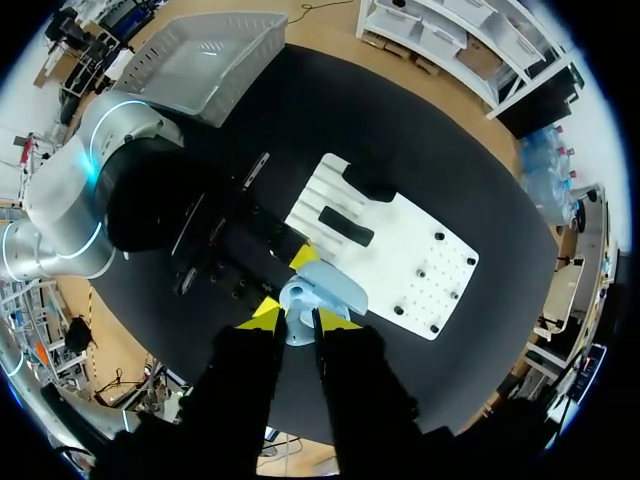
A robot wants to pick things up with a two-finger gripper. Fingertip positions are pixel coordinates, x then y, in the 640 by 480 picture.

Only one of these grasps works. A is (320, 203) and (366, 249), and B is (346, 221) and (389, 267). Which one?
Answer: A

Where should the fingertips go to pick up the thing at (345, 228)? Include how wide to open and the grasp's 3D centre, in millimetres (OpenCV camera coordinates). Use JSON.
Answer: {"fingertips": [[335, 241], [351, 212]], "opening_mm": 42, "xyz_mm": [45, -8, 262]}

